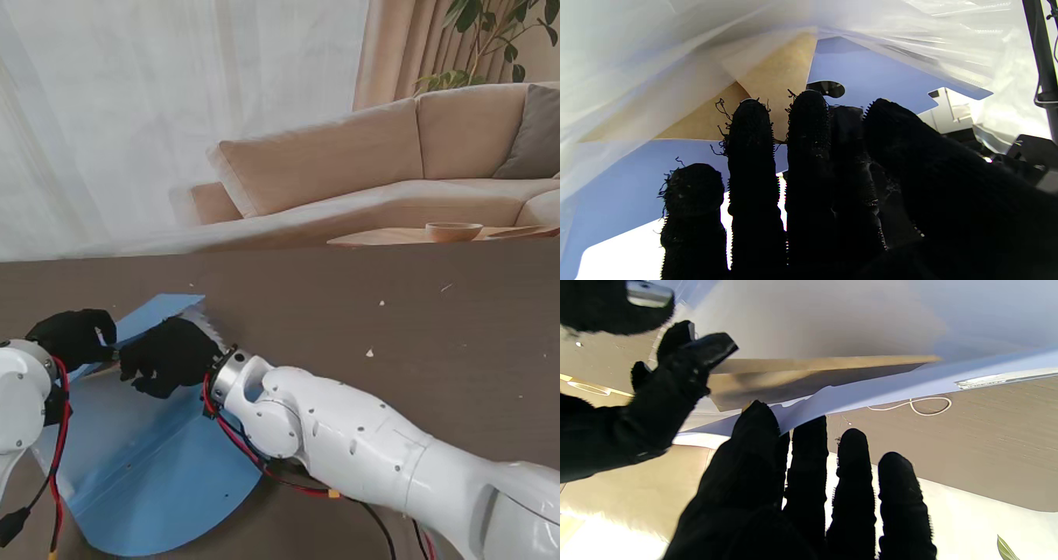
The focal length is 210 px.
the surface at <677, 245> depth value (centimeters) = 8.5
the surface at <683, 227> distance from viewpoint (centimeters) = 8.6
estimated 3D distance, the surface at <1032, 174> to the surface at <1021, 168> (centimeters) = 0.7
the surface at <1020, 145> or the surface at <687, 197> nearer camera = surface at <687, 197>
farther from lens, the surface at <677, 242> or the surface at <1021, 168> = surface at <1021, 168>
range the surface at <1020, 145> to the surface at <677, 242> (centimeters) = 20.5
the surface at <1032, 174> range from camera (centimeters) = 12.6
